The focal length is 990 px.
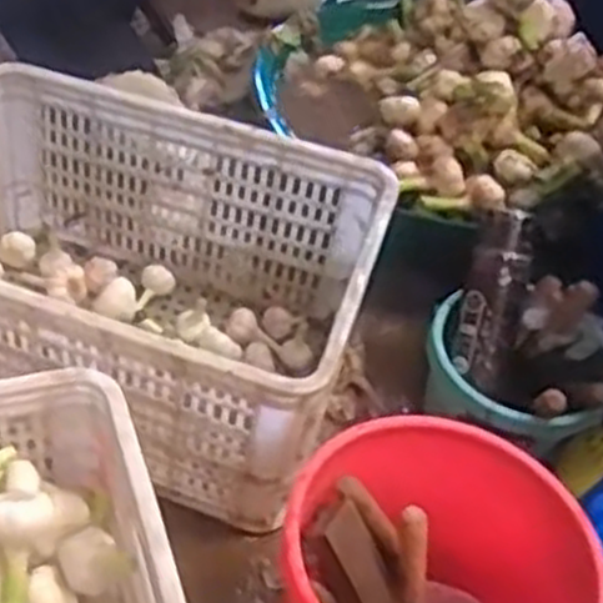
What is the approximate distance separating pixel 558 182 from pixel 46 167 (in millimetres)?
676

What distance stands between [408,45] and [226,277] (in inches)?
21.14

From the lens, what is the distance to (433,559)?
0.998 metres

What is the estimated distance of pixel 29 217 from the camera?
1.384 metres

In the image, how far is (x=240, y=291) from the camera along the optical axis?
1.378 metres

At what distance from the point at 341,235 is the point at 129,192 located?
0.290 metres

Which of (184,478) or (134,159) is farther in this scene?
(134,159)

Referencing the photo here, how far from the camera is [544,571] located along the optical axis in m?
0.983

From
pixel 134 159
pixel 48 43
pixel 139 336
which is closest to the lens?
pixel 139 336

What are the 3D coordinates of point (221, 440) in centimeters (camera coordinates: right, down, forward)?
(-8.7, 14.7, 105.6)

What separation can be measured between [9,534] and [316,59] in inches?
37.75

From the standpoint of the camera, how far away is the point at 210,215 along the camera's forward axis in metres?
1.290

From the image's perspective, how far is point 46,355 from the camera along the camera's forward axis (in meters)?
1.043

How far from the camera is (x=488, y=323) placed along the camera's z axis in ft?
3.932

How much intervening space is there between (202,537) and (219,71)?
76.9 centimetres

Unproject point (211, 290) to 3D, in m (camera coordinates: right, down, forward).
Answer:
(-0.128, -0.016, 1.385)

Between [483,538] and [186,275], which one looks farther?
[186,275]

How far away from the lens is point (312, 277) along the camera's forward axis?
1325 millimetres

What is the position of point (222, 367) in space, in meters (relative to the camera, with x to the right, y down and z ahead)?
(-0.078, 0.065, 0.967)

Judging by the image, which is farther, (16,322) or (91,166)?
(91,166)

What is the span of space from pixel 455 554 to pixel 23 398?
440 millimetres

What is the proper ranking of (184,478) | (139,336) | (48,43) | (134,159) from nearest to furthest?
(139,336), (184,478), (134,159), (48,43)

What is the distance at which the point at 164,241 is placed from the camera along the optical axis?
1.352 m
